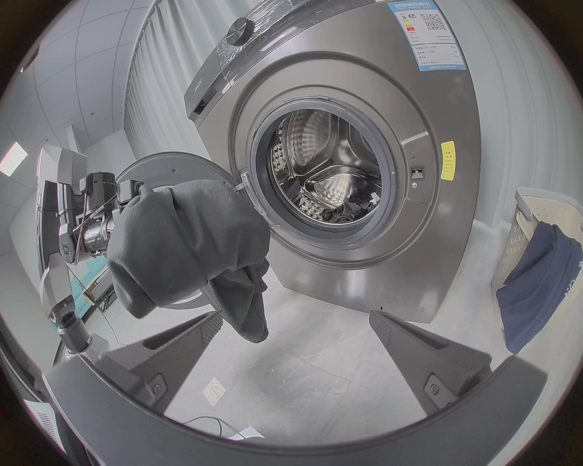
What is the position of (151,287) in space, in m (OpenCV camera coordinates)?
(-0.105, 0.041, 0.089)

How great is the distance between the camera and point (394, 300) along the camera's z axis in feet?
1.20

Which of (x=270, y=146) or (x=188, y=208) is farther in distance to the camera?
(x=270, y=146)

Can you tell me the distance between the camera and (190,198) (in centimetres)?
14.0

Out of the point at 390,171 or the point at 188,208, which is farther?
the point at 390,171

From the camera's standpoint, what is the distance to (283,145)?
589mm

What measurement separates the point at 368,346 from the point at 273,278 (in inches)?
21.38

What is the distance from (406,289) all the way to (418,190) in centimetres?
25.3

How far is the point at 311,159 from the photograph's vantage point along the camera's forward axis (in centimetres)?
58.2

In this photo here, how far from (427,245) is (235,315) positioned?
0.34m

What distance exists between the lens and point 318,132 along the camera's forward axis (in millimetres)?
494

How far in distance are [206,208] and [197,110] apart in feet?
1.28

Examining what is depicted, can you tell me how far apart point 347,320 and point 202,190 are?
1.870ft

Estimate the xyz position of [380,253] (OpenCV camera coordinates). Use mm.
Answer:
(188, 45, 310)

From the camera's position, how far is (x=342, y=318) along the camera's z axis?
0.51 meters

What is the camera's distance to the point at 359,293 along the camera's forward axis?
42.7 cm

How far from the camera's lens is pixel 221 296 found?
0.611 ft

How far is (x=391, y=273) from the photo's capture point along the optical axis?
321 mm

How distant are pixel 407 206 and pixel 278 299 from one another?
0.63 metres

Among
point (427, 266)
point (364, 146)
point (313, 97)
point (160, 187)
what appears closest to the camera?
point (313, 97)

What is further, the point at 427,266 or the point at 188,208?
the point at 427,266

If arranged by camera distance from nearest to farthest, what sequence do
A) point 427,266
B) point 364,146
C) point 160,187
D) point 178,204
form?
point 178,204
point 427,266
point 160,187
point 364,146

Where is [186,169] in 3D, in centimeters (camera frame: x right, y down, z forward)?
(-25.4, -15.1, 32.0)
